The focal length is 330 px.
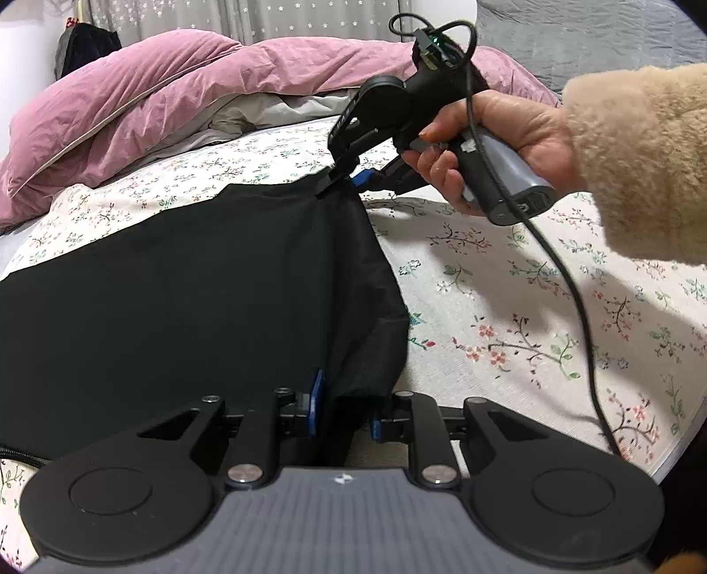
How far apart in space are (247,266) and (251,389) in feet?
0.331

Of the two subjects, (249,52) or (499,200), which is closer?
(499,200)

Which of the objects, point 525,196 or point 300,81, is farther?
point 300,81

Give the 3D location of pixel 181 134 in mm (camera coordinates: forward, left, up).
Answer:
(585, 356, 367)

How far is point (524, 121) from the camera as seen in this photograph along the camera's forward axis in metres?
0.156

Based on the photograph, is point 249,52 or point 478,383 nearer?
point 478,383

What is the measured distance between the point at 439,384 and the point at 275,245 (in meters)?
0.156

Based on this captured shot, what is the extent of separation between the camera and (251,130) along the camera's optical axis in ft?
2.156

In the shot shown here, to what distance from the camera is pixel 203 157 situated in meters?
0.518

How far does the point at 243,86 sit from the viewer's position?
21.86 inches

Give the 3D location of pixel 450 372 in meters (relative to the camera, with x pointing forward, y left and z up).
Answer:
(0.168, -0.055, -0.037)

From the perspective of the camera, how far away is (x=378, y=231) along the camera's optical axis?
27.3 centimetres

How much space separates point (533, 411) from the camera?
144 millimetres

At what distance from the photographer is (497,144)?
0.561 feet

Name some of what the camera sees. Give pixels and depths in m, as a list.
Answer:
- pink duvet (154, 102): 0.528 m
- black pants (185, 283): 0.222 m
- floral bed sheet (508, 318): 0.192 m

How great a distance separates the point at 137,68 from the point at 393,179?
69.3 centimetres

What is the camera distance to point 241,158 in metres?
0.479

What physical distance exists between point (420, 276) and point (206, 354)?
15.0 centimetres
